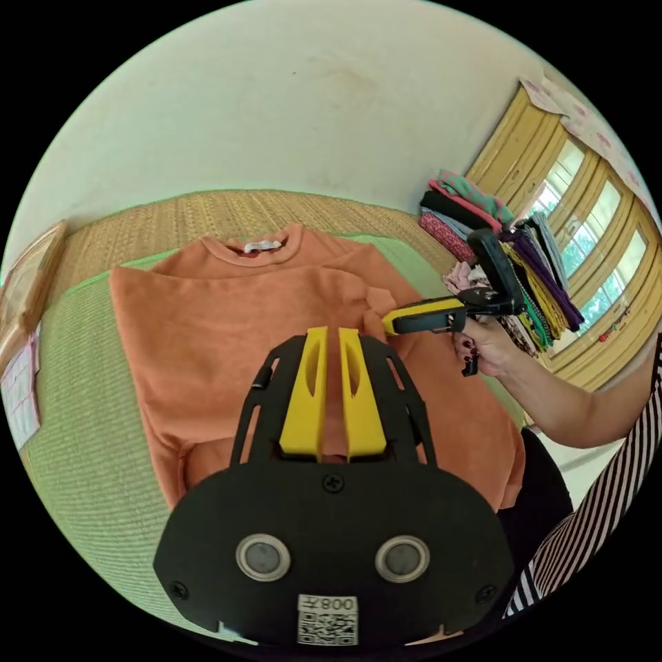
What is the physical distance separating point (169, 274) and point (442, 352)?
0.679 m

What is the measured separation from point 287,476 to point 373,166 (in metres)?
1.374

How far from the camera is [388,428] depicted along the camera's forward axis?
69mm

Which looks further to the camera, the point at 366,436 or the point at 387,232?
the point at 387,232

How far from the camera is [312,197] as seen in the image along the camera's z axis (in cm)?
82.2

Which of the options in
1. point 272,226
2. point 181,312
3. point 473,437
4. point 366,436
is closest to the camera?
point 366,436

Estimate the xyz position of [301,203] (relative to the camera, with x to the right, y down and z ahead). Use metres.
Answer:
(-0.138, -0.593, 0.734)

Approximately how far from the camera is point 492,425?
398 mm

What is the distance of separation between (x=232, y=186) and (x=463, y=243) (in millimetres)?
1429

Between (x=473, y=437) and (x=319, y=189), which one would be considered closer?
(x=473, y=437)

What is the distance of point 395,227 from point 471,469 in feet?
3.908

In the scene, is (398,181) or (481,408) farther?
(398,181)

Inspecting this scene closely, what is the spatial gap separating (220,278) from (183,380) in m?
0.249

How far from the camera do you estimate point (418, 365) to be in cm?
43.1

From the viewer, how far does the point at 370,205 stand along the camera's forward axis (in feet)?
3.609

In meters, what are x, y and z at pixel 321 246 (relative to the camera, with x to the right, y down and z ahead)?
(-0.033, -0.269, 0.533)

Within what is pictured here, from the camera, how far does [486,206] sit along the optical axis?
2.937ft

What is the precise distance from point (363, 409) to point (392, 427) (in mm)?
14

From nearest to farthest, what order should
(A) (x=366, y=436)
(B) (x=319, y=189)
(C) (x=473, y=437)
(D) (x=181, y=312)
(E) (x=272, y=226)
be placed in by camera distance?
(A) (x=366, y=436)
(D) (x=181, y=312)
(C) (x=473, y=437)
(E) (x=272, y=226)
(B) (x=319, y=189)

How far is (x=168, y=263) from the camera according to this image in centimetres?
31.1

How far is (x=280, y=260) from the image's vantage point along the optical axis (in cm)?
44.2

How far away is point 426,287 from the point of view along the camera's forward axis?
27.22 inches

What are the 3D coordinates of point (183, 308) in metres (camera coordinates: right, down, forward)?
(-0.253, -0.050, 0.268)
